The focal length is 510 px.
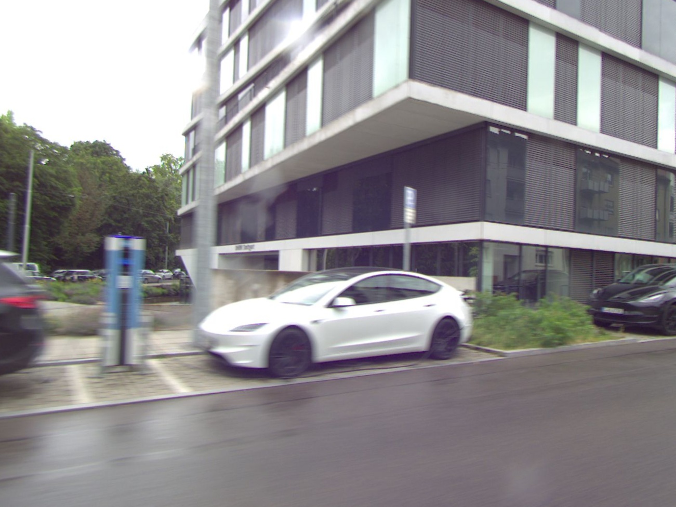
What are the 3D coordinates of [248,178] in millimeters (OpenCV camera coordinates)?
(-4962, -4009, 28320)

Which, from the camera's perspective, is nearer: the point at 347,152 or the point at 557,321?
the point at 557,321

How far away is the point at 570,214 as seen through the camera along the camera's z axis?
18548mm

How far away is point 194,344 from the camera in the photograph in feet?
27.4

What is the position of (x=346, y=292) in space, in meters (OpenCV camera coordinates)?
(0.11, 0.54, 7.34)

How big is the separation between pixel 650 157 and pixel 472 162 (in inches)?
370

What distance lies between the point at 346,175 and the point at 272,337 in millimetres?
16720

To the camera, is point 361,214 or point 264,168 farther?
point 264,168

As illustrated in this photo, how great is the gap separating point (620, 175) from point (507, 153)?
264 inches

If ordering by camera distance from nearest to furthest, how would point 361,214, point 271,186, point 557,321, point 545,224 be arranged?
point 557,321, point 545,224, point 361,214, point 271,186

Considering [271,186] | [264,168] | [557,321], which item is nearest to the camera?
[557,321]

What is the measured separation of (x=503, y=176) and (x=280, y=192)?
590 inches

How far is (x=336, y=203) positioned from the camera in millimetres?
23446

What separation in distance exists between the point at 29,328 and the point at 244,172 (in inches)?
904

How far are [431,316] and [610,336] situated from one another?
15.2ft

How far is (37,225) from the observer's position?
2031 inches

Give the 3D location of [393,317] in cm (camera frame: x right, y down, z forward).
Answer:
(85, 93, 784)

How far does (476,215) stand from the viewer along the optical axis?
53.4 ft

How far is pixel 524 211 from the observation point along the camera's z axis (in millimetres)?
17376

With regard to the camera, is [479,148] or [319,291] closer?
[319,291]

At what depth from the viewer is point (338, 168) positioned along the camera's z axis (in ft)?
77.5

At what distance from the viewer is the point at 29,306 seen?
221 inches

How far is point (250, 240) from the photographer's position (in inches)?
1233
